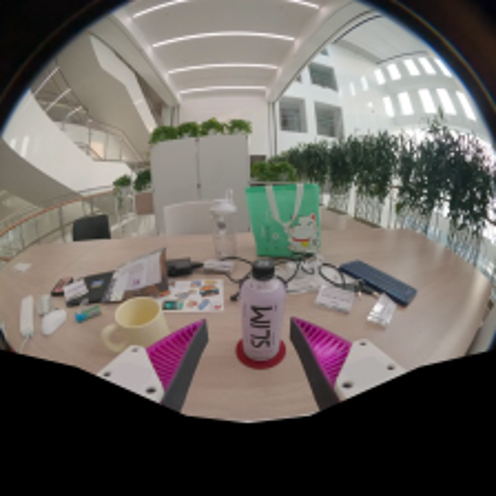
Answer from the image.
Could you tell me the width of the bottle at [262, 297]? -> 5.6 centimeters.
